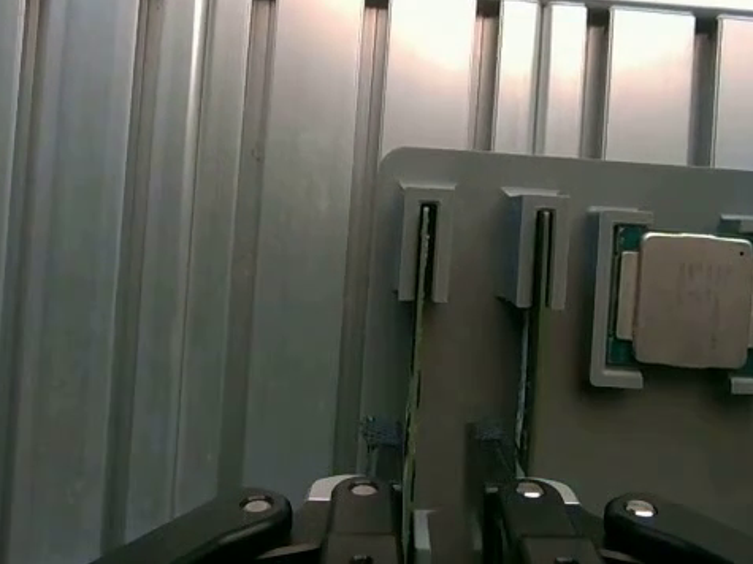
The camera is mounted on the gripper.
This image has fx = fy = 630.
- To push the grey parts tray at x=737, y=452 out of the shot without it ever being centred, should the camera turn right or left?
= left
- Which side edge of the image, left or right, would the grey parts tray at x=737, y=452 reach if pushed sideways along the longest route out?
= left
